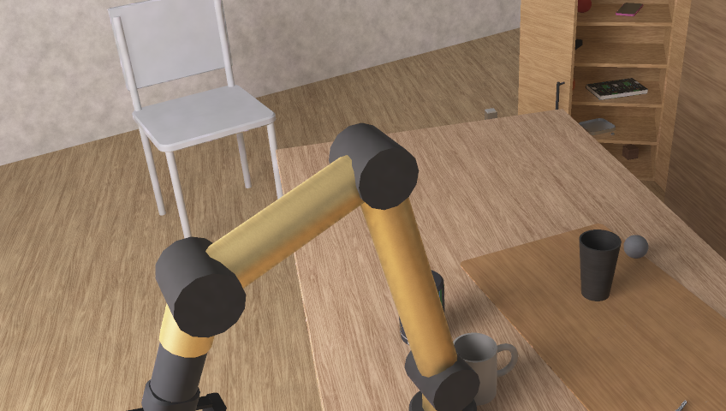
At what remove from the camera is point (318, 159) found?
6.118 feet

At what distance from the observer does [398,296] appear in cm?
93.8

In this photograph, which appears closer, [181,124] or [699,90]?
[699,90]

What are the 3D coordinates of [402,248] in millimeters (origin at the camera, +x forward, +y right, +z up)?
(888, 46, -50)

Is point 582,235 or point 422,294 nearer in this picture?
point 422,294

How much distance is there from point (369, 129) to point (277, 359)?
5.254 feet

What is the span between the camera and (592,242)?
1308 millimetres

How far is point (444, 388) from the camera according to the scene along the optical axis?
1.004m

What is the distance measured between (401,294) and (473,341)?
0.258 meters

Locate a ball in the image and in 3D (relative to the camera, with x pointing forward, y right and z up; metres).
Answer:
[635, 247], at (1.380, 0.487, -0.074)

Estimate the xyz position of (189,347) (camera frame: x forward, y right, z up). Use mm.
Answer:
(780, -175, -143)

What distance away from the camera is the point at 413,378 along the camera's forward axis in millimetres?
1049

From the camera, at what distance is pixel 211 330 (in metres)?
0.759

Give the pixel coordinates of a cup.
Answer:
(598, 263)

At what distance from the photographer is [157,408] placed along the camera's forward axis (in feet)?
2.678

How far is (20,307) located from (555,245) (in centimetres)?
197.8

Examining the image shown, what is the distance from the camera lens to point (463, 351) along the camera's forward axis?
1.147m

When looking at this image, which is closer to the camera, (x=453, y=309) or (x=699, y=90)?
(x=453, y=309)

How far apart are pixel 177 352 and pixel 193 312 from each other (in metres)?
0.067

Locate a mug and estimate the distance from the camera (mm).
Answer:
(487, 367), 1090 mm
